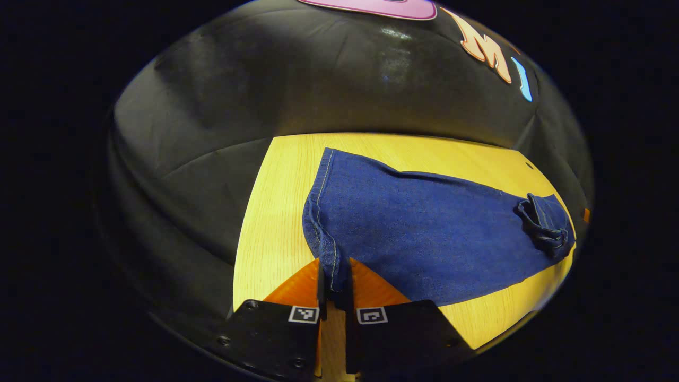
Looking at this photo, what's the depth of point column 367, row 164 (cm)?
~25.0cm

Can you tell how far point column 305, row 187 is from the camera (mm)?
~240mm

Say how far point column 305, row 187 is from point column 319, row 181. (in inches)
~1.0in

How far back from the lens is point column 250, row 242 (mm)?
~173mm

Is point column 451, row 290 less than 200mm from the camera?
yes

